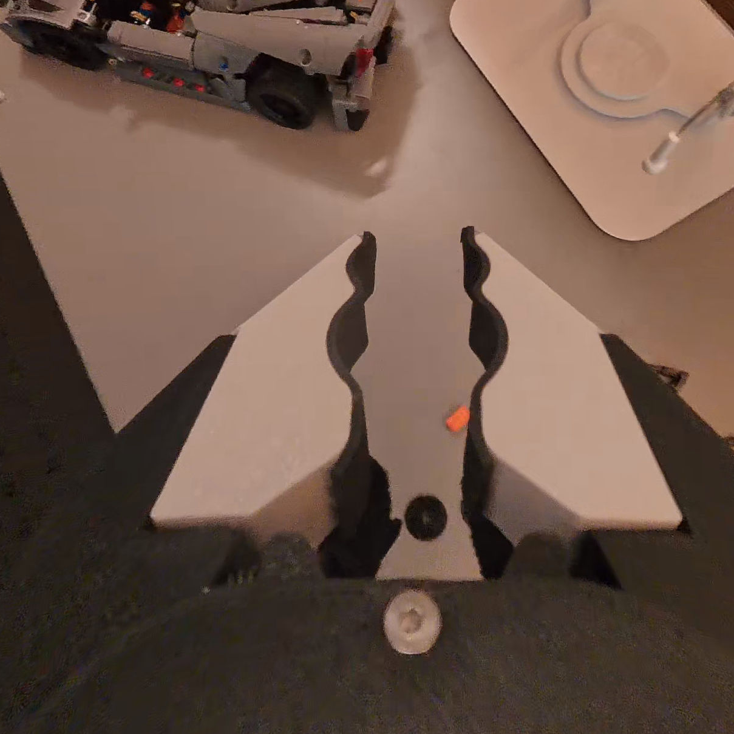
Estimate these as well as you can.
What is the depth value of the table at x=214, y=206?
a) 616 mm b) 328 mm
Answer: b) 328 mm
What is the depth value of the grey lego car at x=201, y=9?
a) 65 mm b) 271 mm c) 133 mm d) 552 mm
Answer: b) 271 mm
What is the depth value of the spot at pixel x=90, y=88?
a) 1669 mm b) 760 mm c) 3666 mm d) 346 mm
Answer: d) 346 mm
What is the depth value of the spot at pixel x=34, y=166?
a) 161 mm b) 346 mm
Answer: b) 346 mm
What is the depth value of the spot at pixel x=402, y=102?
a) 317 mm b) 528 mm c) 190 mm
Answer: a) 317 mm
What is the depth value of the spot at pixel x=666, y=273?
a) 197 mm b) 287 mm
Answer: b) 287 mm
